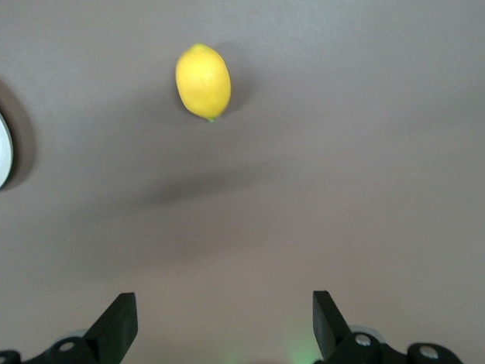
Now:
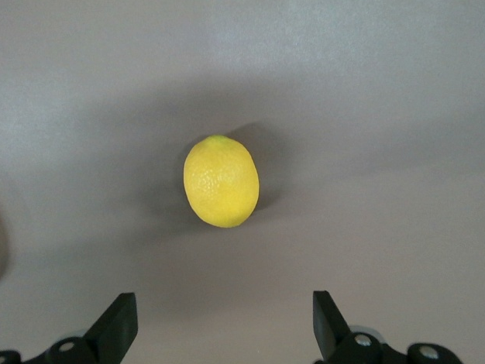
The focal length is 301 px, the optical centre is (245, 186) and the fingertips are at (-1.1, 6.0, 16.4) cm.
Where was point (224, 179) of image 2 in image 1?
[205, 73]
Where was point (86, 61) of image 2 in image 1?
out of view
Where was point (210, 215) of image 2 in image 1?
[195, 103]
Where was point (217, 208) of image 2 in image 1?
[200, 97]
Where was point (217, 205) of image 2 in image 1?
[201, 94]
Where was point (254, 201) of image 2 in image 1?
[227, 95]
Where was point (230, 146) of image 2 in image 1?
[209, 51]
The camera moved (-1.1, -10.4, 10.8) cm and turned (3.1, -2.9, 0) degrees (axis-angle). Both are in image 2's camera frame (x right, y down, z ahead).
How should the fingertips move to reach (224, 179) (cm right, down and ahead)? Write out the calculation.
Same point in image 1: (205, 73)
Lens distortion: small
Corrected for the turn = (205, 73) rotated by (-3.1, 2.9, 0) degrees = (221, 92)
Parallax in y = 92 - 179 = -87 px
Pixels from centre = 92 - 186 = -94 px
Depth = (focal length × move down - pixels from centre × move ahead) / parallax = (301 × (-10.4) - (-94) × 10.8) / (-87) = (-3130.4 - (-1015.2)) / (-87) = -2115.2 / (-87) = 24.3 cm
Right of the camera = (x - centre x) × depth / focal length = (224 - 245) × 24.3 / 301 = -1.7 cm
Down from the camera = (y - centre y) × depth / focal length = (179 - 186) × 24.3 / 301 = -0.6 cm
From the fingertips = (right, down, depth) - fingertips = (-1.7, -0.6, 24.3) - (-1.1, 6.0, 16.4) = (-0.6, -6.6, 7.9) cm
If I closed now, would that point be between the fingertips? no
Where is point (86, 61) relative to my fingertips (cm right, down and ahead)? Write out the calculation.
Same point in image 1: out of view, so can't triangulate
Estimated depth ≈ 26.6 cm
Right of the camera ≈ -14.2 cm
Down from the camera ≈ -11.2 cm
From the fingertips = (right, down, depth) - fingertips = (-14.2, -11.2, 26.6) - (-1.1, 6.0, 16.4) = (-13.1, -17.2, 10.2) cm
If I closed now, would that point be between the fingertips? no
